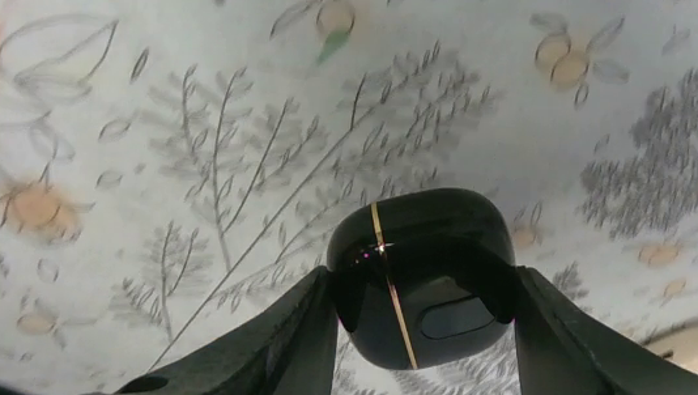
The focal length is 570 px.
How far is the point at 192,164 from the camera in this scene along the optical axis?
0.478 ft

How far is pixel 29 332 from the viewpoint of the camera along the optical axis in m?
0.185

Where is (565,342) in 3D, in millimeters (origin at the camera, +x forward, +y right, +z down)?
(87, 35, 23)

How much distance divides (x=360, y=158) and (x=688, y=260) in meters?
0.134

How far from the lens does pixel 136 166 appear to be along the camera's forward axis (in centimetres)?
14.5

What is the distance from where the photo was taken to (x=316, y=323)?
0.378ft

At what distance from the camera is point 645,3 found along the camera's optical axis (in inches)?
4.86

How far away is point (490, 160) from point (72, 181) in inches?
4.15

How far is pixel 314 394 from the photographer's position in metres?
0.111

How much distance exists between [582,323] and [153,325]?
0.139 m

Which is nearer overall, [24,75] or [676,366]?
[676,366]

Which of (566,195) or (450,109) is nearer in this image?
(450,109)

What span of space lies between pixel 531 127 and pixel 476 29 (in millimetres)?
34

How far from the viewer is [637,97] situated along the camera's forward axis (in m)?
0.141

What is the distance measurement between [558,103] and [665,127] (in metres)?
0.036

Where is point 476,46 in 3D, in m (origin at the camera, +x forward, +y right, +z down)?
(0.129, 0.030, -0.035)

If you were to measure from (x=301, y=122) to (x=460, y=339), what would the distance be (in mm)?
66

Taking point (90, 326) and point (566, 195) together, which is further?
point (90, 326)

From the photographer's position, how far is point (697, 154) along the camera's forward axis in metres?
0.157

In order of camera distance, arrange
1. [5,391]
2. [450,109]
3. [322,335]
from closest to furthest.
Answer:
[5,391], [322,335], [450,109]

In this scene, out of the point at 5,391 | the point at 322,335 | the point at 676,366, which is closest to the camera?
the point at 5,391

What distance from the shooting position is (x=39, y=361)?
196mm

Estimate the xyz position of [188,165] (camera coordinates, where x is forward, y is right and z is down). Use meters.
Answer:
(0.146, -0.039, -0.008)
